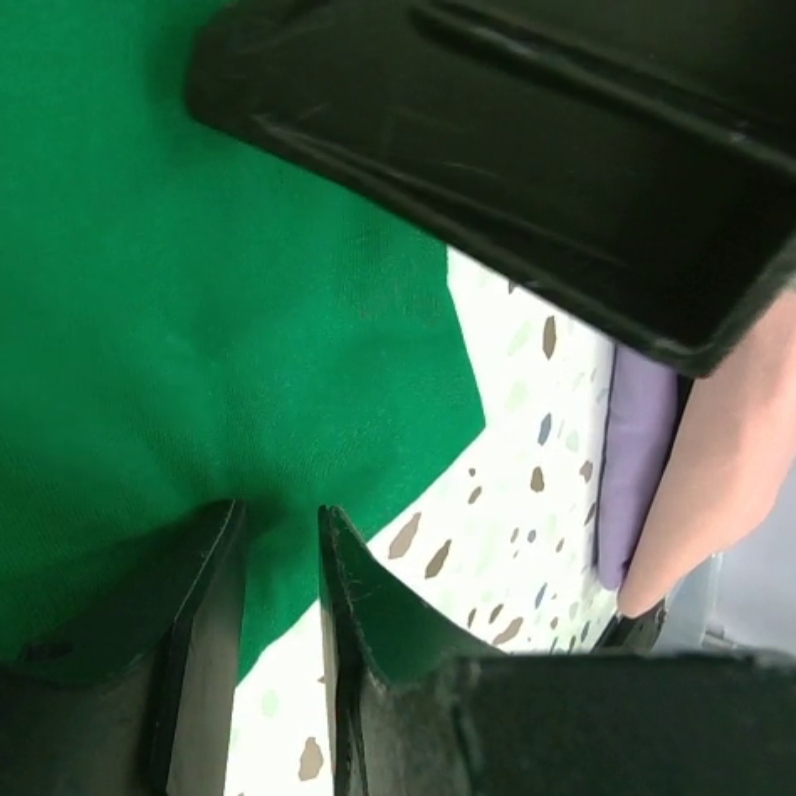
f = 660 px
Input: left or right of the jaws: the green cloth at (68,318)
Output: Left
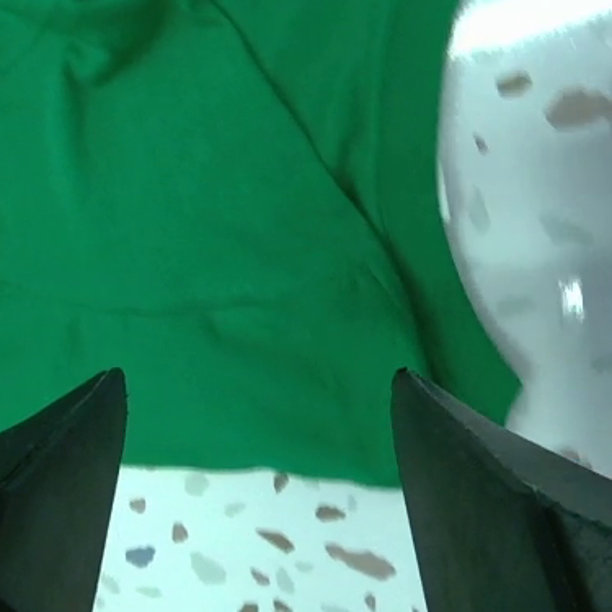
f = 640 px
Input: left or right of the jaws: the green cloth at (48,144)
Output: Left
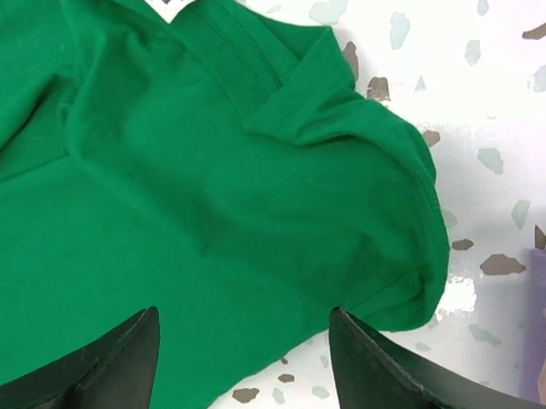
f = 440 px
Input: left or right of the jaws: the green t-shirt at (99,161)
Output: Left
